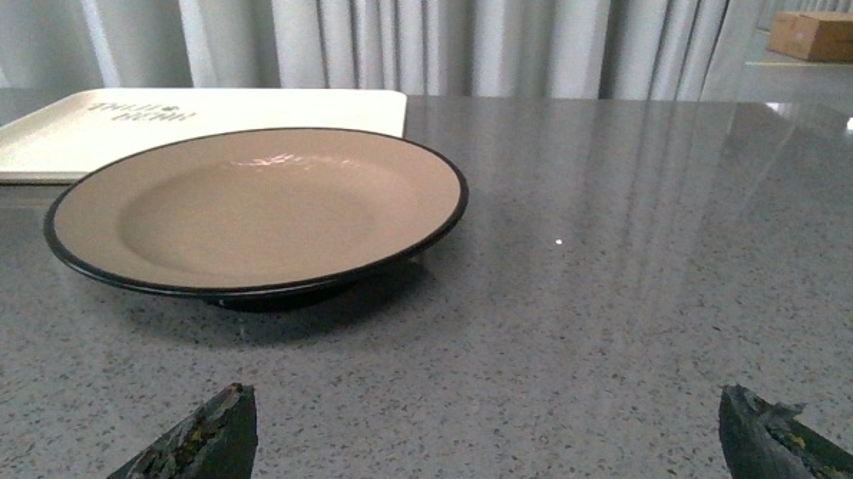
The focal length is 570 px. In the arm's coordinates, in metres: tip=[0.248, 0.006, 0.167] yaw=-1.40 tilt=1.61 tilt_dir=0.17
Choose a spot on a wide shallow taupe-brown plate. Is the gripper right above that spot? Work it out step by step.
Wide shallow taupe-brown plate: pixel (271, 212)
Going straight down, the gripper lands: below the image
Error right in the image ≈ -0.110 m
Error up in the image ≈ 0.261 m
Image right, in the arm's axes = (cos(yaw), sin(yaw)) = (cos(-1.40), sin(-1.40)) = (0.170, -0.985)
Image up, in the arm's axes = (-sin(yaw), cos(yaw)) = (0.985, 0.170)
Move = error right × image right + error up × image up = -0.110 × (0.170, -0.985) + 0.261 × (0.985, 0.170) = (0.238, 0.153) m
Goal = tip + move = (0.248, 0.006) + (0.238, 0.153) = (0.486, 0.159) m
Length of the move = √(0.238² + 0.153²) = 0.283 m
Lined up (within 0.02 m)? 0.283 ≥ 0.02, so no
